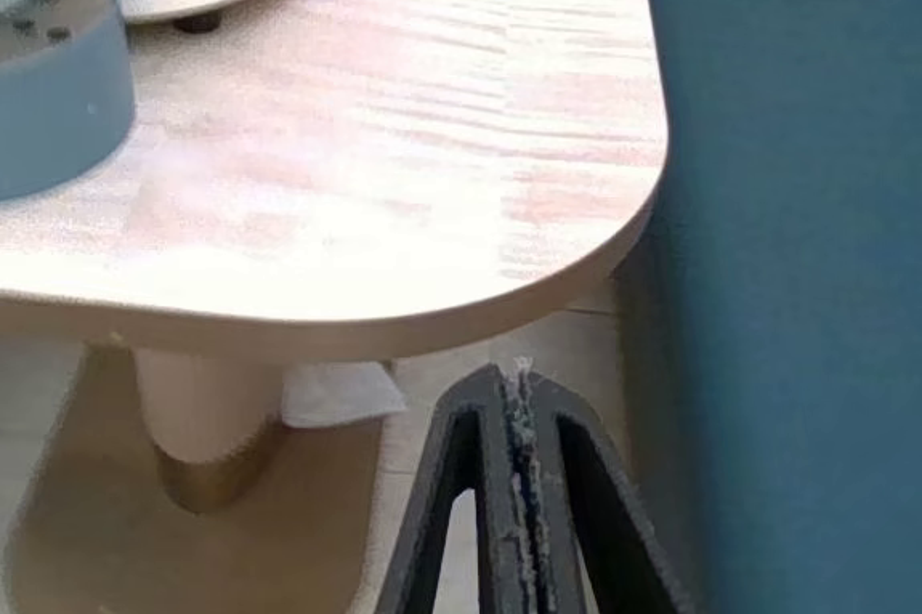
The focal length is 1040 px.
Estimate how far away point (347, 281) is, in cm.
34.6
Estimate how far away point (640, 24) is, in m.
0.48
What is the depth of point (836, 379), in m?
0.76
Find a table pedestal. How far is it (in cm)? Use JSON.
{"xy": [178, 601], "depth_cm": 110.1}
